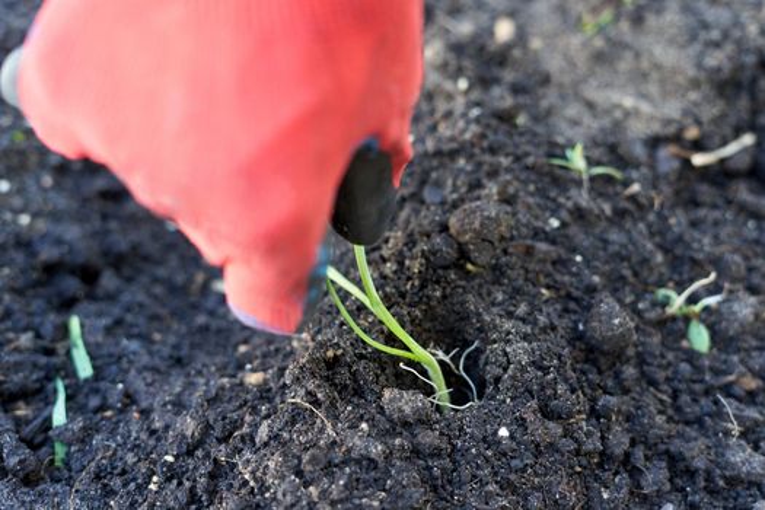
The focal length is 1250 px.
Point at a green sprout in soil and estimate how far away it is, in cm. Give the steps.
Pixel: (392, 327)
Edge pixels: (332, 267), (468, 404)
Size in the image = √((468 - 332)² + (404 - 267)²) = 193 px
Physical size ≈ 5.9 cm
Distance = focal length · physical size / size in the image = 1250 · 5.9 / 193 = 38.2 cm
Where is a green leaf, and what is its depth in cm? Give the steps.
Pixel: (59, 421)
Edge pixels: (59, 467), (60, 378)
Size in the image = √((60 - 59)² + (467 - 378)²) = 89 px
Physical size ≈ 3.0 cm
Distance = focal length · physical size / size in the image = 1250 · 3.0 / 89 = 42.1 cm
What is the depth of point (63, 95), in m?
0.291
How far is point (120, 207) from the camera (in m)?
0.507
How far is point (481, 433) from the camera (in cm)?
37.8
